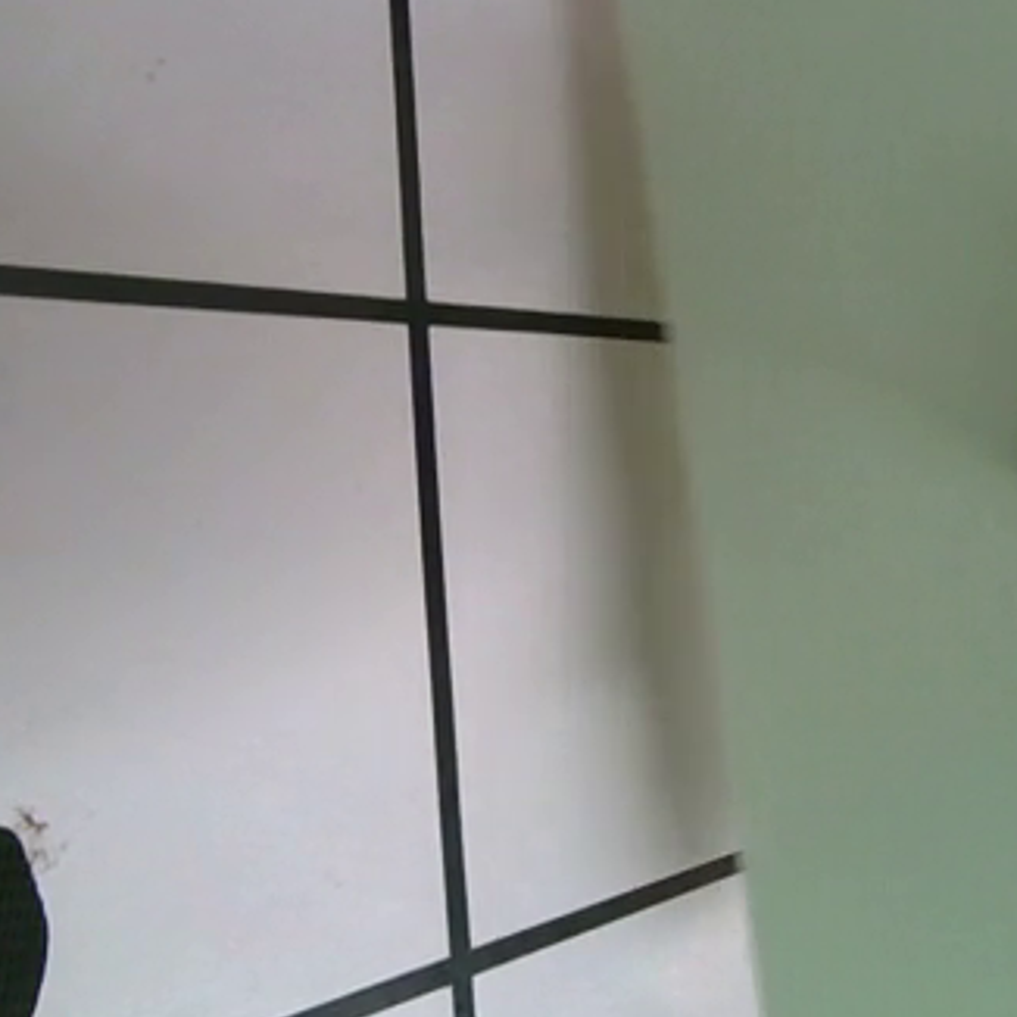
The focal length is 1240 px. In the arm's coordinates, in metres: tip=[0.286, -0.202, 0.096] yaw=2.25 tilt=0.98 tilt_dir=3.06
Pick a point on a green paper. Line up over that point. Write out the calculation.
Green paper: at (943, 88)
Where the gripper would land: (130, 799)
Offset right in the picture: about 0.084 m
Offset up in the picture: about 0.101 m
Picture right, in the arm's axes = (cos(yaw), sin(yaw)) = (cos(2.25), sin(2.25)) = (-0.628, 0.778)
Picture up, in the arm's axes = (-sin(yaw), cos(yaw)) = (-0.778, -0.628)
Move = offset right * picture right + offset up * picture up = 0.084 * (-0.628, 0.778) + 0.101 * (-0.778, -0.628) = (-0.131, 0.002) m
Goal = tip + move = (0.286, -0.202) + (-0.131, 0.002) = (0.155, -0.200) m
Distance to move = sqrt((-0.131)^2 + 0.002^2) = 0.131 m
Lined up before moving (within 0.02 m)? 0.131 >= 0.02, so no
